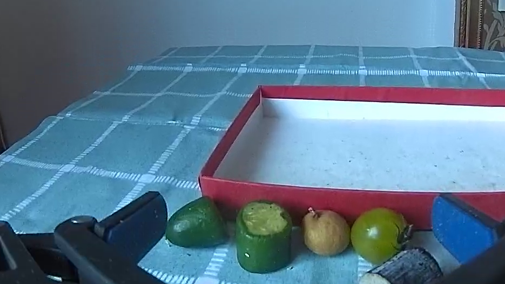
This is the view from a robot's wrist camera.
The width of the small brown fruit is 27 mm.
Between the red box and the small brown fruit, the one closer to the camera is the small brown fruit.
